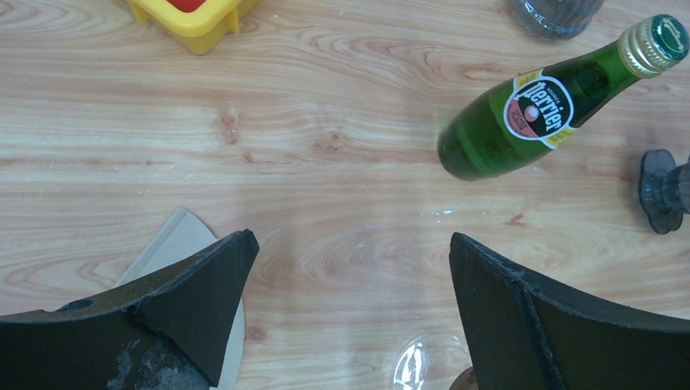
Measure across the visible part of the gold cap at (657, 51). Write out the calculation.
Actual size ≈ 2.7 cm
Opposite edges: (642, 21), (666, 69)
Size in pixels = √((666 - 642)² + (69 - 21)²) = 54 px
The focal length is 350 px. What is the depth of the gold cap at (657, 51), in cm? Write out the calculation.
Depth = focal length × actual size / size in pixels = 350 × 2.7 / 54 = 17.5 cm
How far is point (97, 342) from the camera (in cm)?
6.0
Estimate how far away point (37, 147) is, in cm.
25.9
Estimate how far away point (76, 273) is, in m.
0.251
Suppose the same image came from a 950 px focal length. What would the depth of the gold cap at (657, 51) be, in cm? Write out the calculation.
Depth = focal length × actual size / size in pixels = 950 × 2.7 / 54 = 47.5 cm
